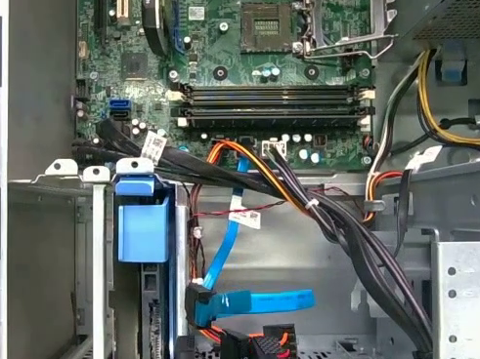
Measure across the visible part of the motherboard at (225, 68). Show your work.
Physical size ≈ 24.4 cm
Opposite edges: (77, 68), (372, 68)
Size in pixels = 372 - 77 = 295 px
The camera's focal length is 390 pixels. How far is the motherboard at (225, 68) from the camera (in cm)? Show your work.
Depth = focal length · physical size / size in pixels = 390 · 24.4 / 295 = 32.3 cm
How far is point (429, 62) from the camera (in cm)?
30.2
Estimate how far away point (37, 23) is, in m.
0.24
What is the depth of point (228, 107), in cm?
31.0
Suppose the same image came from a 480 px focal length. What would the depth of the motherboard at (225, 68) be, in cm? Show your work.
Depth = focal length · physical size / size in pixels = 480 · 24.4 / 295 = 39.7 cm
